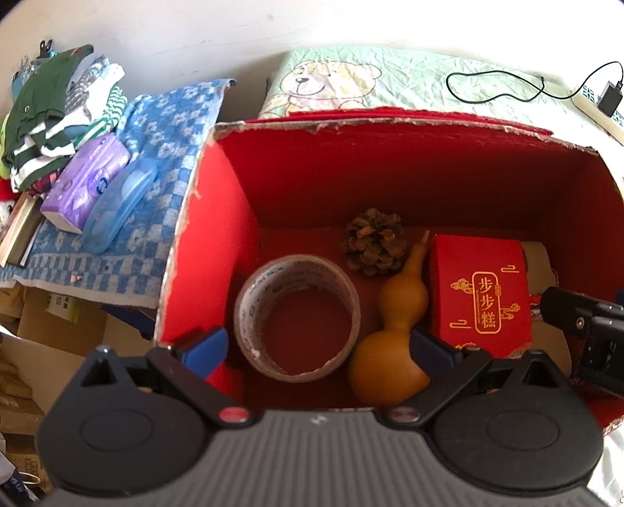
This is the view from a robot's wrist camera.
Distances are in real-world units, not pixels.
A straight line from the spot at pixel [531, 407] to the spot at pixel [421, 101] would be 16.2 inches long.
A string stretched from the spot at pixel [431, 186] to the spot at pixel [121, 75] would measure 24.9 inches.
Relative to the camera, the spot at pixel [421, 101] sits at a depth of 14.0 inches.
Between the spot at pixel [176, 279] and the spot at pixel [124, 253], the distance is 10.1 inches.
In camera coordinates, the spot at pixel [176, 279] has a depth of 5.0 inches.
